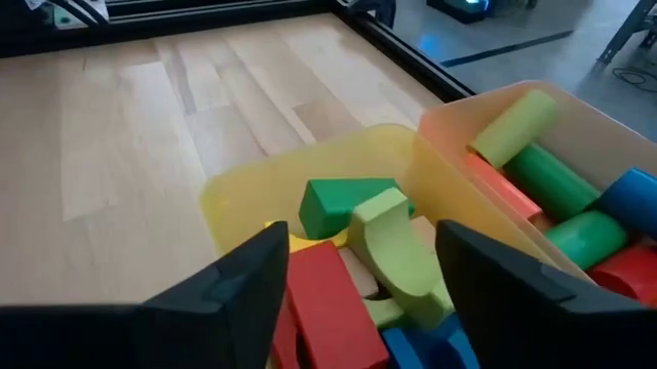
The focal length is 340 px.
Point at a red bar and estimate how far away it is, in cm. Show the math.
Position in the image: (329, 309)
Edges: (297, 325), (361, 302)
Size in pixels = √((361 − 297)² + (325 − 302)²) = 68 px
Actual size ≈ 3.0 cm
Depth = focal length × actual size / size in pixels = 340 × 3.0 / 68 = 15.0 cm
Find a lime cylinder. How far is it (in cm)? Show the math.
Position in the image: (513, 126)
Edges: (483, 157), (550, 97)
Size in pixels = √((550 − 483)² + (157 − 97)²) = 90 px
Actual size ≈ 6.2 cm
Depth = focal length × actual size / size in pixels = 340 × 6.2 / 90 = 23.4 cm
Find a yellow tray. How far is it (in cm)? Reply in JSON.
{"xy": [247, 185], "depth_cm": 17.2}
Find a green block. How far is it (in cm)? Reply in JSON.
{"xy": [344, 200], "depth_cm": 18.3}
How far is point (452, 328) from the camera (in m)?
0.150
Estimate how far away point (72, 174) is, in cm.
24.2
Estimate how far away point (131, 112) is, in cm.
29.6
